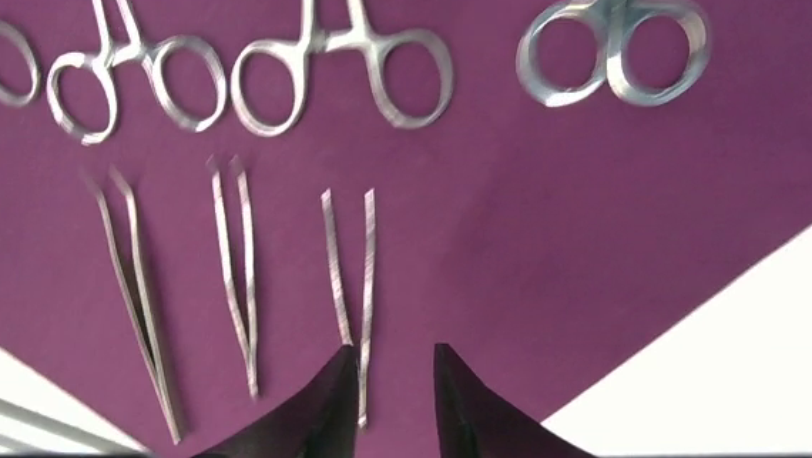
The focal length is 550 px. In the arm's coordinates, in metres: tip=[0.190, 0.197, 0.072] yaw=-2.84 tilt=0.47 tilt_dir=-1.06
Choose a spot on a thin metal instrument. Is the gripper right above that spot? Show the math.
Thin metal instrument: at (620, 7)
Where the gripper would land: (413, 269)
Error right in the image ≈ 0.059 m
Error up in the image ≈ 0.085 m
Image right, in the arm's axes = (cos(yaw), sin(yaw)) = (cos(-2.84), sin(-2.84)) = (-0.955, -0.297)
Image up, in the arm's axes = (-sin(yaw), cos(yaw)) = (0.297, -0.955)
Move = error right × image right + error up × image up = 0.059 × (-0.955, -0.297) + 0.085 × (0.297, -0.955) = (-0.031, -0.099) m
Target = tip + move = (0.190, 0.197) + (-0.031, -0.099) = (0.159, 0.098) m
Length of the move = √((-0.031)² + (-0.099)²) = 0.104 m
Lined up (within 0.02 m)? 0.104 ≥ 0.02, so no
